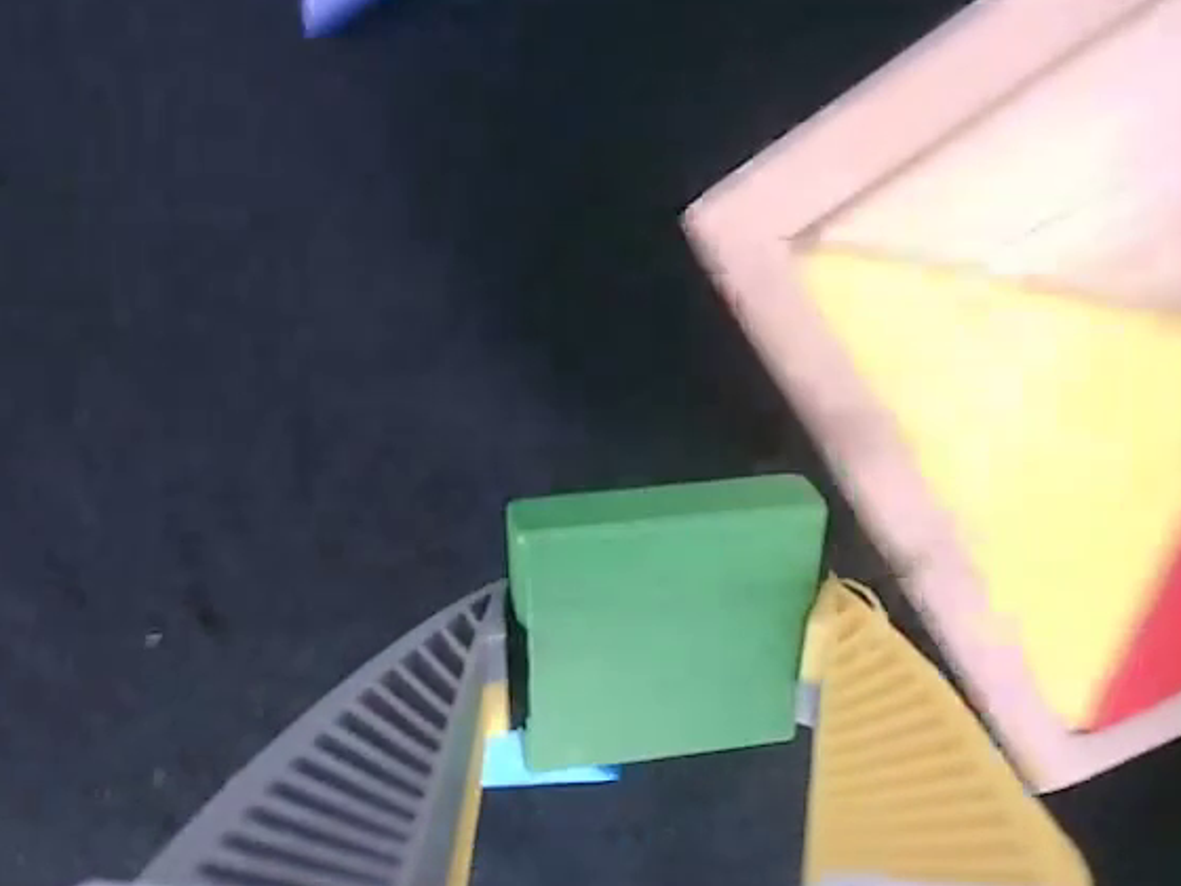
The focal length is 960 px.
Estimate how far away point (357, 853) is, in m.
0.083
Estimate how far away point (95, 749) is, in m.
0.175
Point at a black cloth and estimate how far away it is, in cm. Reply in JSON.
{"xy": [296, 302], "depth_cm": 13.9}
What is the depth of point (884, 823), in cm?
8.7
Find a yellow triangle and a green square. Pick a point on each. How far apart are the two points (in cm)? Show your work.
Yellow triangle: at (1066, 422), depth ≈ 14.3 cm
Green square: at (663, 602), depth ≈ 11.8 cm
Offset across the image ≈ 6.6 cm
Depth offset = 14.3 − 11.8 = 2.5 cm
Straight-line distance = √(offset across the image² + depth offset²) = √(6.6² + 2.5²) = 7.1 cm
